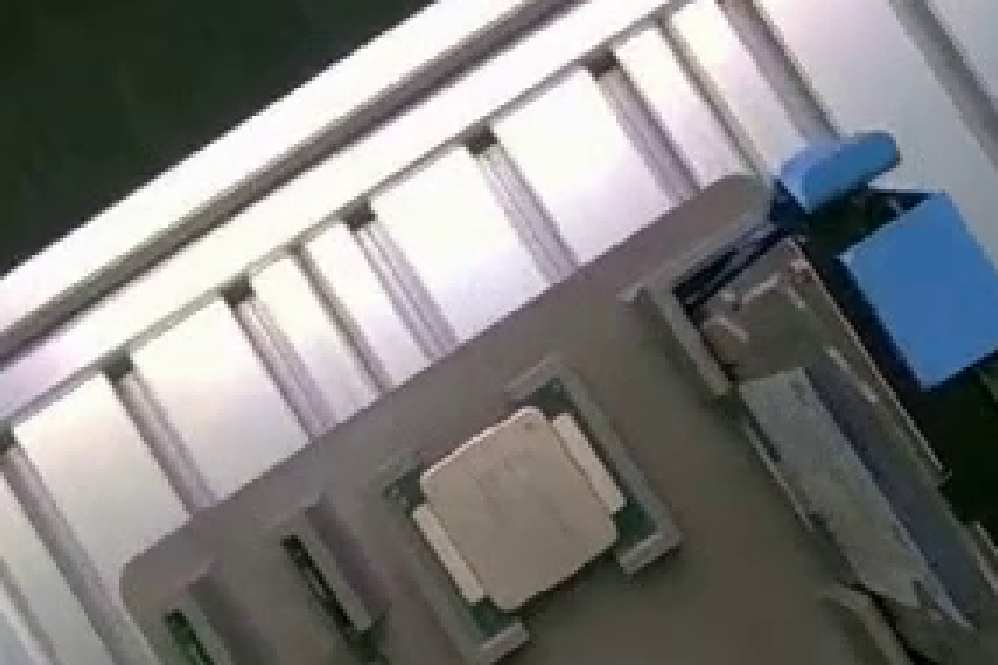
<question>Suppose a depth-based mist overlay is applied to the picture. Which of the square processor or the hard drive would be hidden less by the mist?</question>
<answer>The hard drive</answer>
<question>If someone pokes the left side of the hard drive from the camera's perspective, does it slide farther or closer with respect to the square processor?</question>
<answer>Farther</answer>
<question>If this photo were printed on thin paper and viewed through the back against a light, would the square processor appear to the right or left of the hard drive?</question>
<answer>Right</answer>
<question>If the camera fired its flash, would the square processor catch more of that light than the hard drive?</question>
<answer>No</answer>
